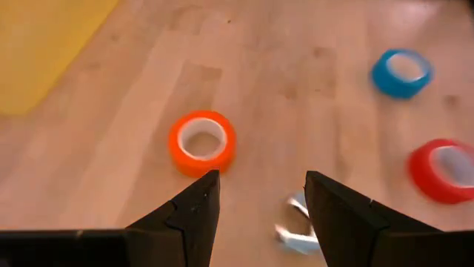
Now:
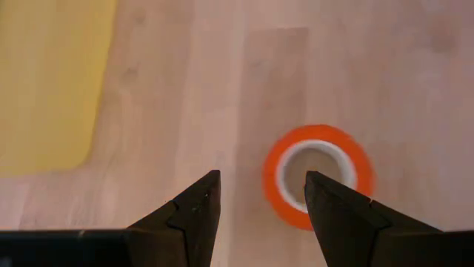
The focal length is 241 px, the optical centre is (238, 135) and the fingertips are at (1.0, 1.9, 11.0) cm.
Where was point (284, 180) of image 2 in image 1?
[182, 137]
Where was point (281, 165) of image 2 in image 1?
[182, 129]
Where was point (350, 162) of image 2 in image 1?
[224, 134]
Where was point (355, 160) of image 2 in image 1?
[227, 133]
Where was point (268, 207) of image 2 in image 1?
[168, 152]
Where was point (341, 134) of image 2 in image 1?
[222, 118]
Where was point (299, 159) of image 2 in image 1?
[194, 127]
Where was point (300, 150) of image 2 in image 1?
[196, 122]
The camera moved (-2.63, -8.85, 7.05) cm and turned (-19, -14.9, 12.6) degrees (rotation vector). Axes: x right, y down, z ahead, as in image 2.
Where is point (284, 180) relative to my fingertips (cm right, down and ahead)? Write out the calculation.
Same point in image 1: (182, 137)
Lens distortion: small
Corrected for the turn = (182, 137) rotated by (19, 14.9, -12.6) degrees = (237, 61)
Disparity in y = 61 - 180 = -119 px
Pixels from centre = 61 - 135 = -74 px
Depth = (focal length · move down - pixels from centre · move ahead) / disparity = (241 · (-8.85) - (-74) · 7.05) / (-119) = (-2132.85 - (-521.7)) / (-119) = -1611.15 / (-119) = 13.5 cm
Right of the camera = (x - centre x) · depth / focal length = (284 - 238) · 13.5 / 241 = 2.6 cm
Down from the camera = (y - centre y) · depth / focal length = (180 - 135) · 13.5 / 241 = 2.5 cm
Offset = (right, down, depth) - fingertips = (2.6, 2.5, 13.5) - (1.0, 1.9, 11.0) = (1.6, 0.6, 2.5) cm
Between the fingers? no
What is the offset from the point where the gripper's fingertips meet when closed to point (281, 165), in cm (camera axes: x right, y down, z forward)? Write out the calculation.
Same point in image 1: (182, 129)
Lens distortion: small
Corrected for the turn = (182, 129) rotated by (19, 14.9, -12.6) degrees = (235, 53)
Disparity in y = 53 - 165 = -112 px
Pixels from centre = 53 - 135 = -82 px
Depth = (focal length · move down - pixels from centre · move ahead) / disparity = (241 · (-8.85) - (-82) · 7.05) / (-112) = (-2132.85 - (-578.1)) / (-112) = -1554.75 / (-112) = 13.9 cm
Right of the camera = (x - centre x) · depth / focal length = (281 - 238) · 13.9 / 241 = 2.5 cm
Down from the camera = (y - centre y) · depth / focal length = (165 - 135) · 13.9 / 241 = 1.7 cm
Offset = (right, down, depth) - fingertips = (2.5, 1.7, 13.9) - (1.0, 1.9, 11.0) = (1.5, -0.2, 2.9) cm
Between the fingers? no
